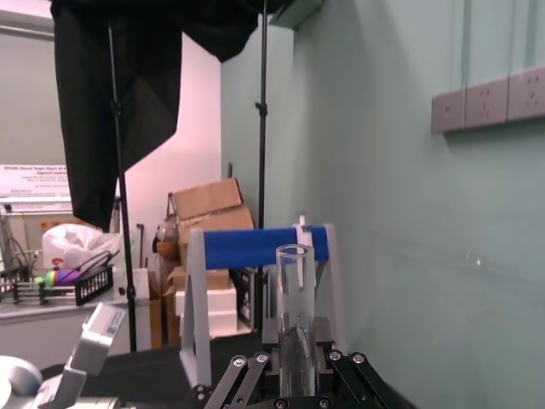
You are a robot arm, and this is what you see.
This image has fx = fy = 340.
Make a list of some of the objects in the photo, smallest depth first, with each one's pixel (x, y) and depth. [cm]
wall power socket: [526, 88], 60.1 cm
blue and white rack: [238, 249], 61.1 cm
wall power socket: [486, 103], 66.9 cm
black cloth: [147, 33], 111.2 cm
black plastic basket: [92, 284], 116.4 cm
white plastic bag: [66, 246], 123.0 cm
white box: [221, 324], 171.9 cm
white box: [220, 301], 172.0 cm
cardboard box: [183, 247], 175.6 cm
cardboard box: [216, 279], 178.0 cm
cardboard box: [239, 218], 179.0 cm
cardboard box: [208, 198], 179.4 cm
cardboard box: [170, 325], 203.7 cm
cardboard box: [155, 294], 218.6 cm

